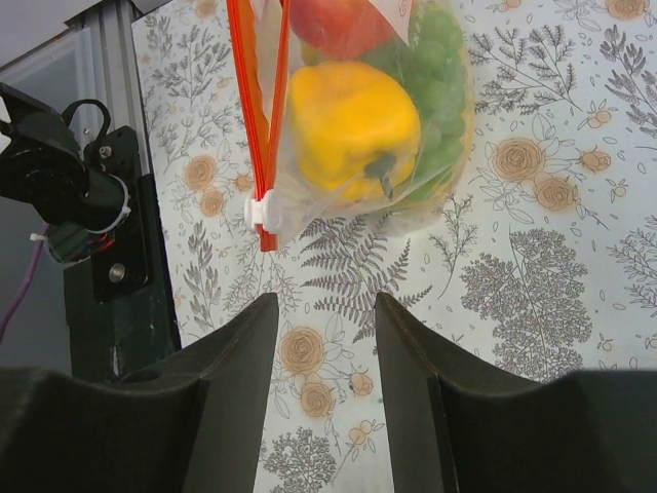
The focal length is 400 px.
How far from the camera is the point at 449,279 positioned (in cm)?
32.0

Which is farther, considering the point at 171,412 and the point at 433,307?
the point at 433,307

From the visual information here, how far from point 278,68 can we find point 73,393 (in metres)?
0.13

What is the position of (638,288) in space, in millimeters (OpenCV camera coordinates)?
(217, 26, 280)

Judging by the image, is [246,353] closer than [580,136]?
Yes

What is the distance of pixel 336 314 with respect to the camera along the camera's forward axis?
0.34 m

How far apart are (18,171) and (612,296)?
45.6 centimetres

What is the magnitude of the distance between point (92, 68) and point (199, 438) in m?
0.60

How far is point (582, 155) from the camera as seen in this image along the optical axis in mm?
313

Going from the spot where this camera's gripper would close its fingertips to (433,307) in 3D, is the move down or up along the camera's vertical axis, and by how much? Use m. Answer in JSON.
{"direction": "down", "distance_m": 0.026}

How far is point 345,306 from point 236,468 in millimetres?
254

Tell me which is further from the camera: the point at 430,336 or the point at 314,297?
the point at 314,297

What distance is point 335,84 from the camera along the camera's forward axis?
22.9 centimetres

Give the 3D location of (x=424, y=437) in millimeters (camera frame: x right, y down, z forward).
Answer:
(17, 34, 73)

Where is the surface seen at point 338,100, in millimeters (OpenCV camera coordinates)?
(5, -84, 225)

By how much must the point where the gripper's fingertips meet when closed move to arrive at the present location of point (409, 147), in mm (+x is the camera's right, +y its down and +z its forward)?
(48, -79, 84)

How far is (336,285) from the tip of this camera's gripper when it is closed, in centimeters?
19.8

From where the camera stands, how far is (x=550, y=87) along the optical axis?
1.097 ft

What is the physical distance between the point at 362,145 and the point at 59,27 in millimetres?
576

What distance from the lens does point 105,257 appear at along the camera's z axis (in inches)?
16.71

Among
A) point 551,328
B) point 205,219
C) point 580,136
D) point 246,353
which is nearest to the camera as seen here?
point 246,353

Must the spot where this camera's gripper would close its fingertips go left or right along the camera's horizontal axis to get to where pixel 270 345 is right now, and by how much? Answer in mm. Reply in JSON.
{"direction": "left", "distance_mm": 18}

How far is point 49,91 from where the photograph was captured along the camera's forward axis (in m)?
0.54

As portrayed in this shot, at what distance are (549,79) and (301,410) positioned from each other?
1.131 feet

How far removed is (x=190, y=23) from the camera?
0.49 m

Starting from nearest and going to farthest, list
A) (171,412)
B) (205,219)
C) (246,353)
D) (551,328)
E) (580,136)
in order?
(171,412) → (246,353) → (551,328) → (580,136) → (205,219)

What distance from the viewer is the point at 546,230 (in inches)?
12.11
